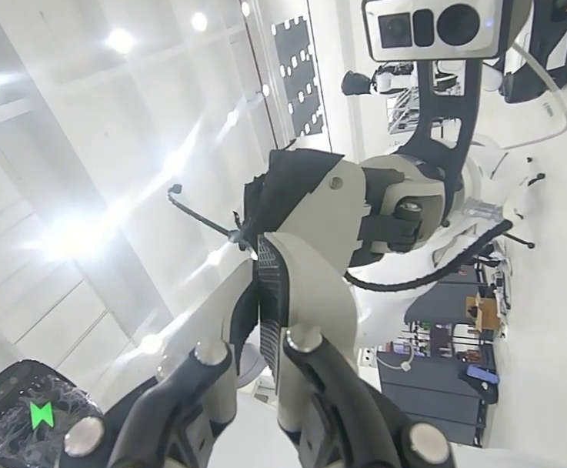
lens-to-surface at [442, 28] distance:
17.2 cm
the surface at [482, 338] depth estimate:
413.6 cm
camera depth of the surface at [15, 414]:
51.4 cm
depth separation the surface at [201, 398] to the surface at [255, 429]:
34.4 cm
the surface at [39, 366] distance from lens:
57.7 cm
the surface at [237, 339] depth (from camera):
10.1 cm
